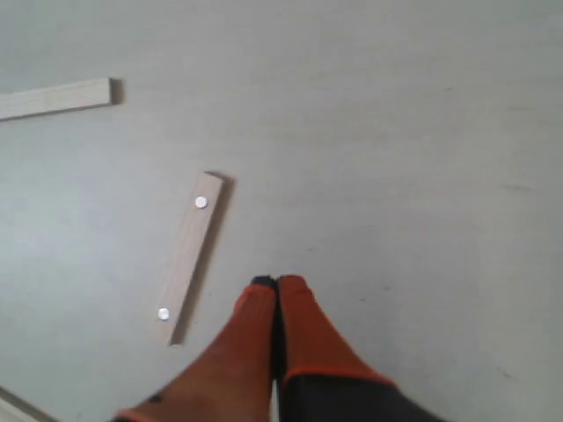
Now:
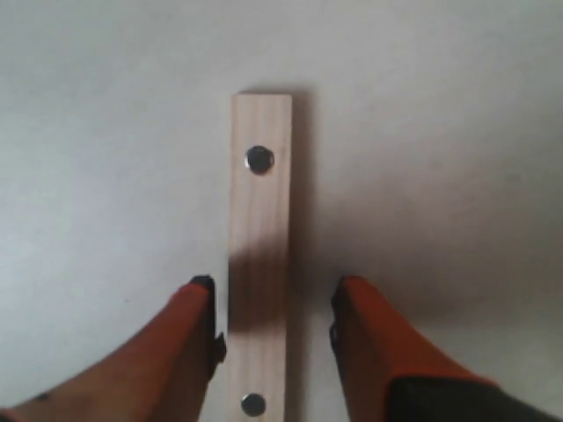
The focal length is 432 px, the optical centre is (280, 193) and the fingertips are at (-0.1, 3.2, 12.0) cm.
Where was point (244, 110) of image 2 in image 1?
[202, 180]
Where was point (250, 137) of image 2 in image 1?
[201, 192]
